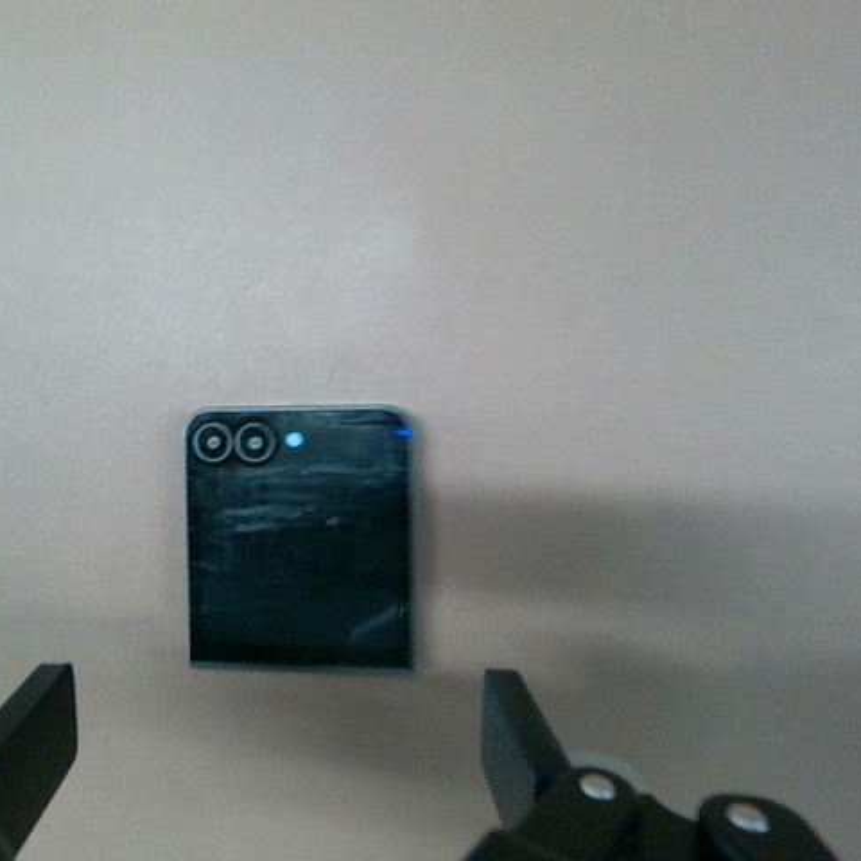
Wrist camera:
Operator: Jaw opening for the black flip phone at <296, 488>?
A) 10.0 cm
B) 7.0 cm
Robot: B
